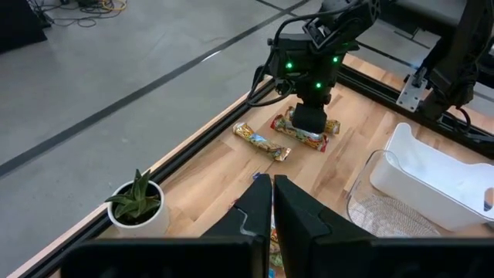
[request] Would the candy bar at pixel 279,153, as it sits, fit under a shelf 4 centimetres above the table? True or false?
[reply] true
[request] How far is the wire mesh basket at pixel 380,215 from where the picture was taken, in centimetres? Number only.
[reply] 46.0
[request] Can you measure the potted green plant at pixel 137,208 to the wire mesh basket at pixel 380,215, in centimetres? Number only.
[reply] 41.7
